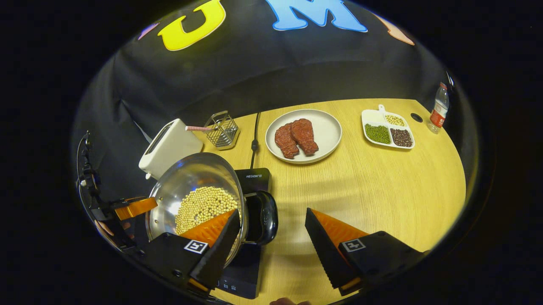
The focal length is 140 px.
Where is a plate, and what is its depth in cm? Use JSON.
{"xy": [327, 129], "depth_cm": 34.8}
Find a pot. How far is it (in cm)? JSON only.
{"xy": [202, 170], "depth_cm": 24.1}
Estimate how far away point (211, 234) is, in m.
0.09
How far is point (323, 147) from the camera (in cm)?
31.9
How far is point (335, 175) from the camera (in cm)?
26.9
